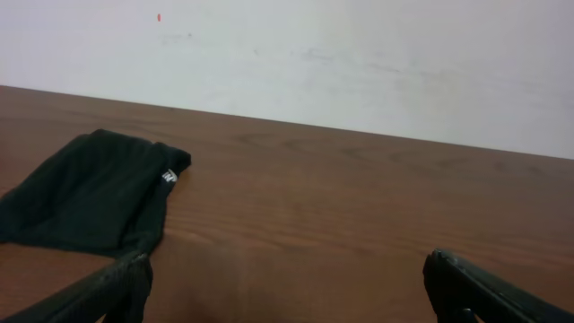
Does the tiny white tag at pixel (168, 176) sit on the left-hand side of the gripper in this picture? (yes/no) yes
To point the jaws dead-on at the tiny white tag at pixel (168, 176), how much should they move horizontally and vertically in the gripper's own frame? 0.157m left, 0.109m down
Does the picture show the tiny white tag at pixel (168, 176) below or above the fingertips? above
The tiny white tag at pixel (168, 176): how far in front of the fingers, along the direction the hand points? 0.257m
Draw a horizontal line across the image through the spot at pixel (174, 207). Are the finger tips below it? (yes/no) yes
